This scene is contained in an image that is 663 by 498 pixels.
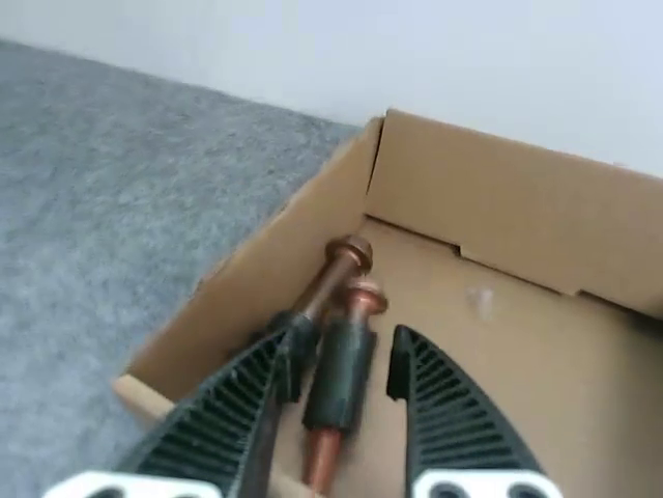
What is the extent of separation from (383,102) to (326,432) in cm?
20.7

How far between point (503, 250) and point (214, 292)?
0.424ft

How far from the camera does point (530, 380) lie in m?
0.173

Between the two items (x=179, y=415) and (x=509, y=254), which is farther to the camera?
(x=509, y=254)

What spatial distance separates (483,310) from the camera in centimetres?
19.6

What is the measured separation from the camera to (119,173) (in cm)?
23.9

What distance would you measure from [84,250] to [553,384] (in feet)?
0.649

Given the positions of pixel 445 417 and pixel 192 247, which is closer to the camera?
pixel 445 417

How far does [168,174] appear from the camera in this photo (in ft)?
0.785

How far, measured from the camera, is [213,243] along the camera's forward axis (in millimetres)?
208

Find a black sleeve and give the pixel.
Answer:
[340,385]

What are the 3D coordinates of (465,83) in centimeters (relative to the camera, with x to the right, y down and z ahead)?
(6.7, -9.1, 25.9)

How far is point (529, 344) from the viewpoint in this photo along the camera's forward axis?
184mm

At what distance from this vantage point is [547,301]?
0.200 meters

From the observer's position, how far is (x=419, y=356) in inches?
4.42

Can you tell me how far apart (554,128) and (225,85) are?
0.217 meters

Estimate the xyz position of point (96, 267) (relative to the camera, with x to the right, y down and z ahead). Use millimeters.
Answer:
(-104, 7, 198)

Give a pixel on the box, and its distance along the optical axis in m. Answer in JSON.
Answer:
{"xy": [496, 206], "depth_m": 0.199}

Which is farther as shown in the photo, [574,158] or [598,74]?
[598,74]
